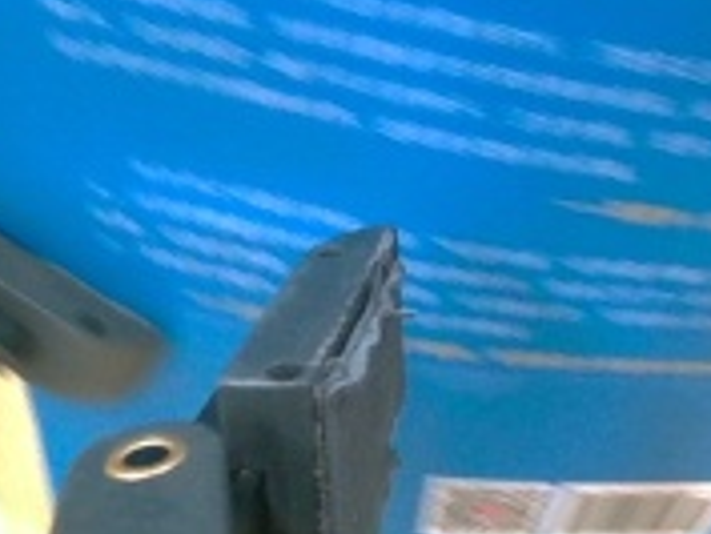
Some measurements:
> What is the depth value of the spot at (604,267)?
It's 14.0 centimeters away.
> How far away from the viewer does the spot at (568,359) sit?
Approximately 15.6 centimeters.
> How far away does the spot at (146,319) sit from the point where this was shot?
That's 16.3 centimeters.
